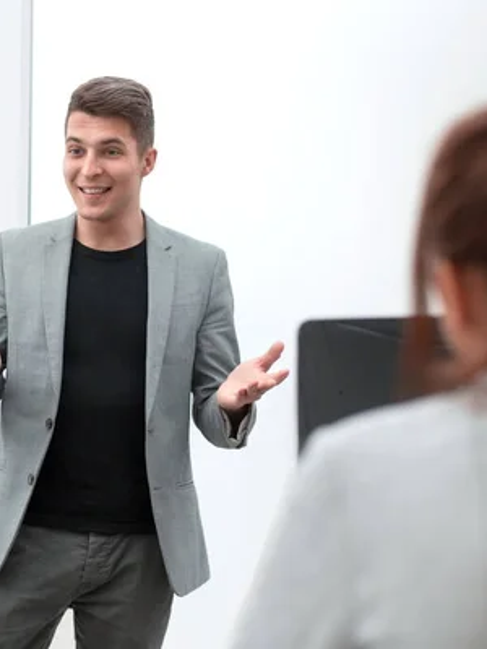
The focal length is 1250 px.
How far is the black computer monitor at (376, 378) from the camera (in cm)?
145.7
